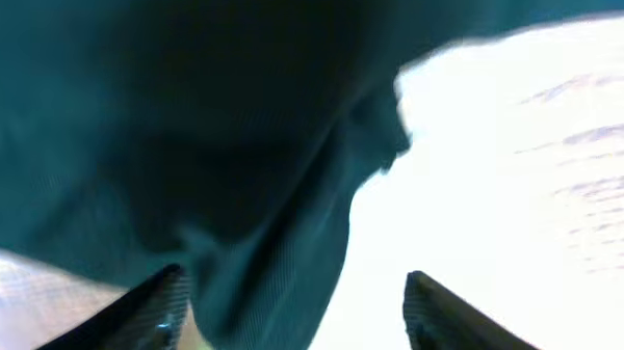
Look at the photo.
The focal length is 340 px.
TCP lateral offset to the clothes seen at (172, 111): Left 0.04 m
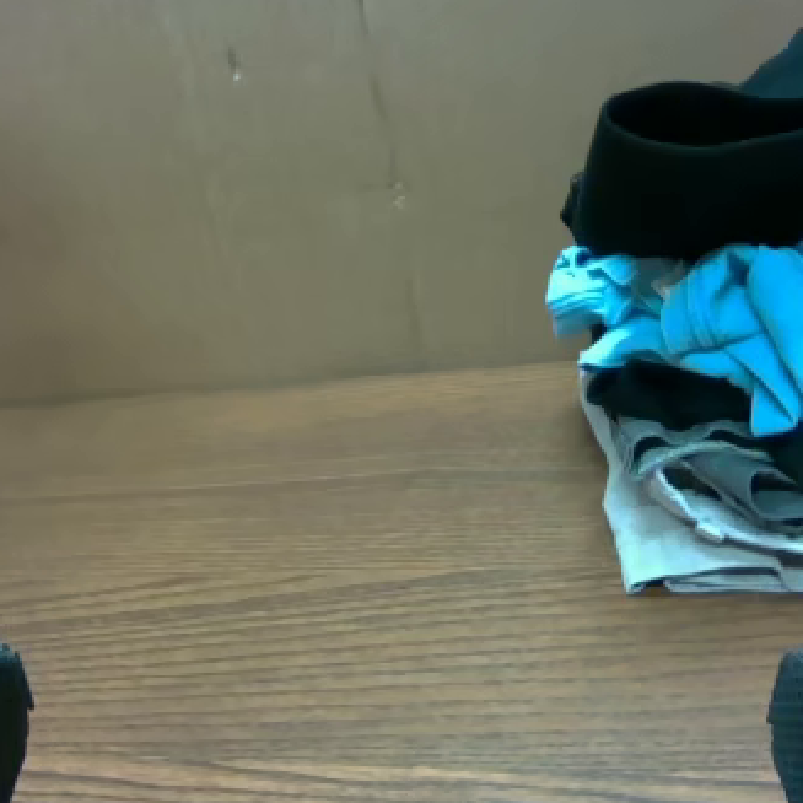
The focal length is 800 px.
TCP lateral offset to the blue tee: Right 0.16 m
